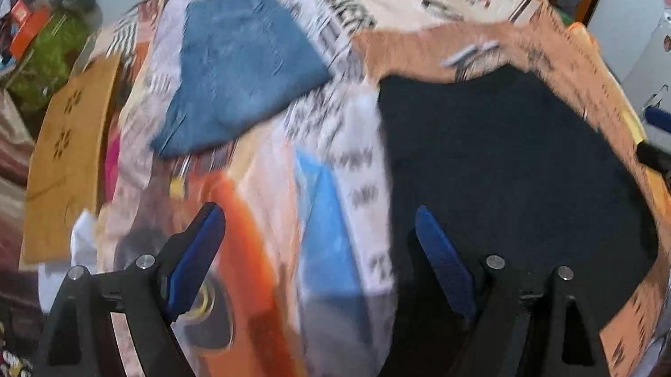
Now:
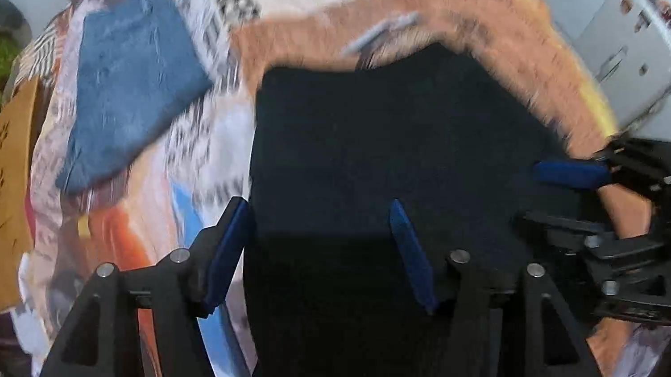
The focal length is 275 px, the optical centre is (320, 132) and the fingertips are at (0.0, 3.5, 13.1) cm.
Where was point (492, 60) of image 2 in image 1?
[554, 82]
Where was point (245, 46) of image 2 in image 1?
[367, 47]
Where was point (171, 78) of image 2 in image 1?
[291, 64]
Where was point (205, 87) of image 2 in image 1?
[325, 79]
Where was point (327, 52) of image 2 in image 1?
[432, 62]
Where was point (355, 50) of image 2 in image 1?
[453, 63]
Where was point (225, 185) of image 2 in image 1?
[359, 153]
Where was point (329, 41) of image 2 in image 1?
[433, 53]
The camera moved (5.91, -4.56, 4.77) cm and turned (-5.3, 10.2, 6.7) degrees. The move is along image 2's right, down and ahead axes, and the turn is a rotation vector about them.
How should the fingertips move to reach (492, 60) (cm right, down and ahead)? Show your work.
Same point in image 1: (554, 82)
Lens distortion: too large to triangulate
Estimated depth ≈ 25.2 cm
Right of the camera ≈ 18.9 cm
Down from the camera ≈ -8.0 cm
From the fingertips = (right, down, depth) − fingertips = (18.9, -8.0, 25.2) − (0.0, 3.5, 13.1) = (18.9, -11.5, 12.1) cm
Would closing now pinch that exact spot? no
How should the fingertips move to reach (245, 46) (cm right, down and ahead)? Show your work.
Same point in image 1: (367, 47)
Lens distortion: too large to triangulate
Estimated depth ≈ 25.2 cm
Right of the camera ≈ -7.3 cm
Down from the camera ≈ -8.5 cm
From the fingertips = (right, down, depth) − fingertips = (-7.3, -8.5, 25.2) − (0.0, 3.5, 13.1) = (-7.3, -12.0, 12.1) cm
Would closing now pinch that exact spot? no
